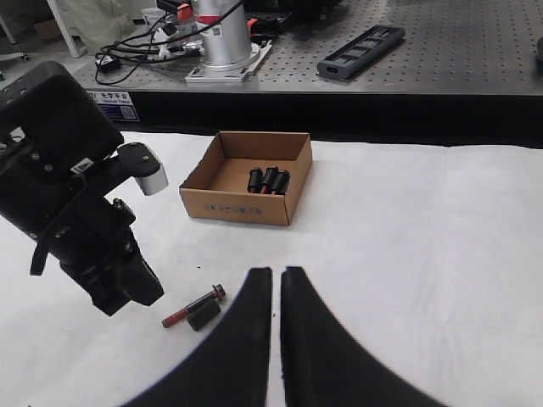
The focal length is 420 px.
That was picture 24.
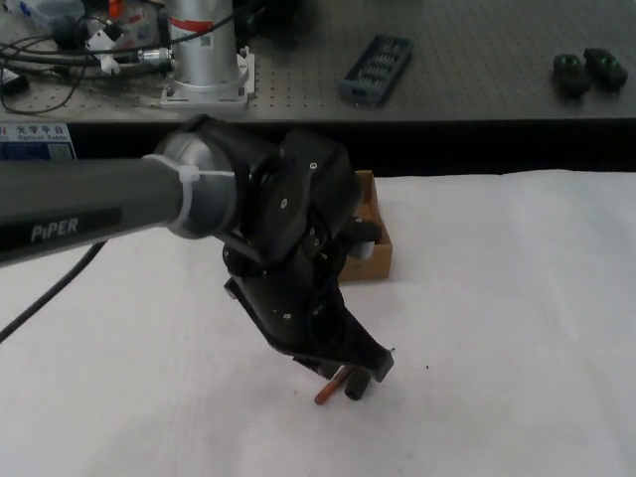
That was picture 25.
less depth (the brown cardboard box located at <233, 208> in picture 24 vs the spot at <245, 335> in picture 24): the spot at <245, 335> in picture 24
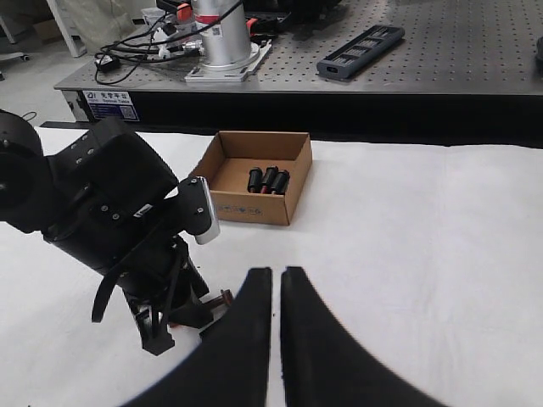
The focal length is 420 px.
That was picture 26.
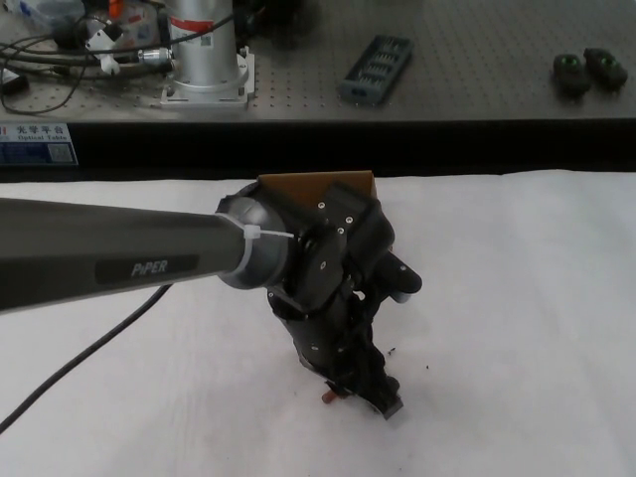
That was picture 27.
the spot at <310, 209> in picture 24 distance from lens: 55 centimeters
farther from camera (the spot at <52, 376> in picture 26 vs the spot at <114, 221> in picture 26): the spot at <52, 376> in picture 26
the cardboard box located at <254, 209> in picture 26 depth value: 53 centimeters
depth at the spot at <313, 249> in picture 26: 50 centimeters
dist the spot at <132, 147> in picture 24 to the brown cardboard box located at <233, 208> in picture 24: 20 centimeters
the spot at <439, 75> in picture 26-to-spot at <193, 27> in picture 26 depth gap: 20 centimeters
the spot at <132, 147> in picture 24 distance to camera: 37 centimeters
